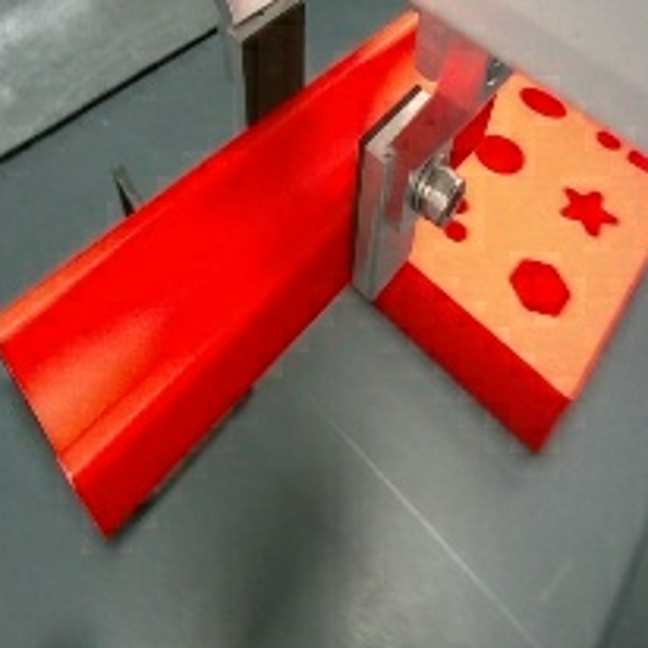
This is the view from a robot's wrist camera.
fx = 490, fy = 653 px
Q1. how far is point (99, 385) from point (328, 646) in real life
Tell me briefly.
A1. Just about 19.4 cm.

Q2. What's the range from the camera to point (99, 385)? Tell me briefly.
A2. About 10.2 cm from the camera.

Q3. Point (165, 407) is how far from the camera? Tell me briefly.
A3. Looks like 10.7 cm.

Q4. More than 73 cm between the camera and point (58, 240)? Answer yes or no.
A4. no

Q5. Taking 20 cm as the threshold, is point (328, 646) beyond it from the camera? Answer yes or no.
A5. yes

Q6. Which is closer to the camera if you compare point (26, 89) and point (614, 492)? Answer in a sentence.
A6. That would be point (614, 492).

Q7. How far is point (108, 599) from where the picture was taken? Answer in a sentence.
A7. The depth is 25.6 cm.

